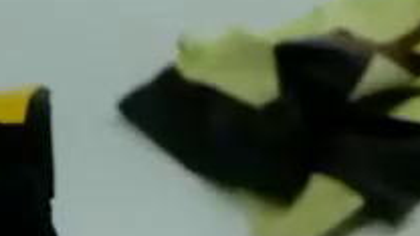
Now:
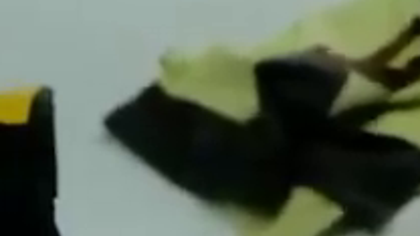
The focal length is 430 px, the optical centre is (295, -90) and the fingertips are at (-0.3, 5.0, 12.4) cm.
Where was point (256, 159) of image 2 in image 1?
[272, 145]
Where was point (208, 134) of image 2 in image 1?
[224, 118]
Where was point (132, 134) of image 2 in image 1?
[145, 117]
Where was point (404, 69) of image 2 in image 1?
out of view
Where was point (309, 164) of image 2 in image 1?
[328, 151]
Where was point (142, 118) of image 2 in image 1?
[156, 101]
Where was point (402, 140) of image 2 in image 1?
out of view
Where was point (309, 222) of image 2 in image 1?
[327, 212]
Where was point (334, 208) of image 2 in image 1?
[353, 198]
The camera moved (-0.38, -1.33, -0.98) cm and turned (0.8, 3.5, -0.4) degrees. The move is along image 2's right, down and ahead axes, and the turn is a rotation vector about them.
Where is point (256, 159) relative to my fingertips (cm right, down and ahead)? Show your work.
Same point in image 1: (272, 145)
Lens distortion: too large to triangulate
Estimated depth ≈ 23.9 cm
Right of the camera ≈ -2.5 cm
Down from the camera ≈ 15.8 cm
Offset = (right, down, depth) - fingertips = (-2.5, 15.8, 23.9) - (-0.3, 5.0, 12.4) = (-2.2, 10.8, 11.5) cm
Would the fingertips close on that exact spot? no
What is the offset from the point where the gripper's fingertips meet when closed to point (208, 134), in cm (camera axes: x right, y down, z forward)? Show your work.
Same point in image 1: (224, 118)
Lens distortion: too large to triangulate
Estimated depth ≈ 25.7 cm
Right of the camera ≈ -5.8 cm
Down from the camera ≈ 15.1 cm
Offset = (right, down, depth) - fingertips = (-5.8, 15.1, 25.7) - (-0.3, 5.0, 12.4) = (-5.5, 10.1, 13.3) cm
Would the fingertips close on that exact spot? no
